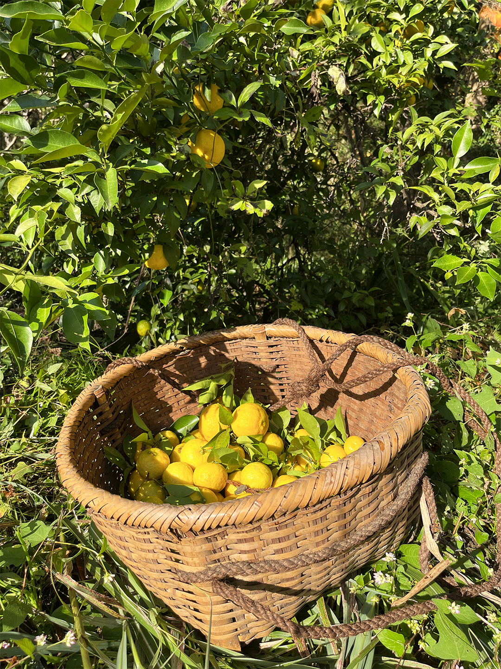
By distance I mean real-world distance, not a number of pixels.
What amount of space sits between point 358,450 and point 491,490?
587 millimetres

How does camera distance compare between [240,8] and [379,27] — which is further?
[379,27]

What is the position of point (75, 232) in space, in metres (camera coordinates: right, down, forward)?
(-0.33, -0.19, 0.90)

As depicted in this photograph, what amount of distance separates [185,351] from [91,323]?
36cm

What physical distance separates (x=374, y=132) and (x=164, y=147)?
952 millimetres

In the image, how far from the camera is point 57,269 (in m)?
1.59

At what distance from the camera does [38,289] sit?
76 centimetres

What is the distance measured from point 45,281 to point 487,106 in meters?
2.90

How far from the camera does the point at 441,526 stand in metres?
1.12

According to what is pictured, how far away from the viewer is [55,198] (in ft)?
2.99

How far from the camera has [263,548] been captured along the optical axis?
0.80 metres

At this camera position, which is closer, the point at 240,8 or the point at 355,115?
the point at 240,8

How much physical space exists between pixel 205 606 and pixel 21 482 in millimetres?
754

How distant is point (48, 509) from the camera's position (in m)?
1.28

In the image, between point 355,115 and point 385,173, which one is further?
point 355,115

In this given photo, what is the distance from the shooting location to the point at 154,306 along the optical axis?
1.64m

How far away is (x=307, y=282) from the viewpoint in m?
1.86

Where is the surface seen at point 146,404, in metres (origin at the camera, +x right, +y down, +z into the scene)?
(-0.30, 0.20, 1.37)

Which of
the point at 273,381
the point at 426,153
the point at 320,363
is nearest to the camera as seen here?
the point at 320,363

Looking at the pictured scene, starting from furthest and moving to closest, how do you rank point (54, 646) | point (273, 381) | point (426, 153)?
point (426, 153) > point (273, 381) > point (54, 646)

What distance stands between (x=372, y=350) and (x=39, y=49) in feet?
3.09

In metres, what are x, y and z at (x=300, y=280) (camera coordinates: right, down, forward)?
(0.19, -0.21, 1.85)

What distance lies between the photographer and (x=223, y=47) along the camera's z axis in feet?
3.49
